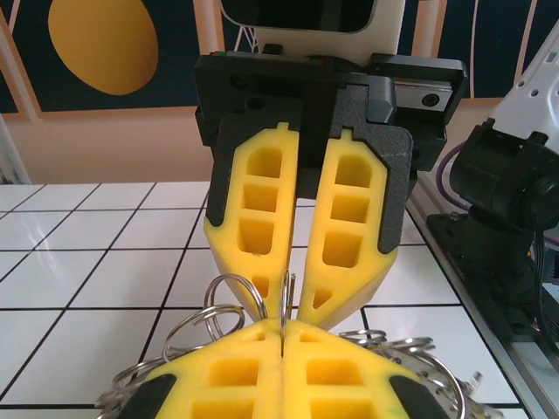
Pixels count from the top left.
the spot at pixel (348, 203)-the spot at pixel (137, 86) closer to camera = spot at pixel (348, 203)
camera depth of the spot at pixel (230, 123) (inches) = 4
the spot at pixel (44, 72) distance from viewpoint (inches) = 23
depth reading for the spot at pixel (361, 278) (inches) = 4
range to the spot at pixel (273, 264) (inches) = 4
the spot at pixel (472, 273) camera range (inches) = 14
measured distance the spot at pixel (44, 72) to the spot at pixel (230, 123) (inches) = 26
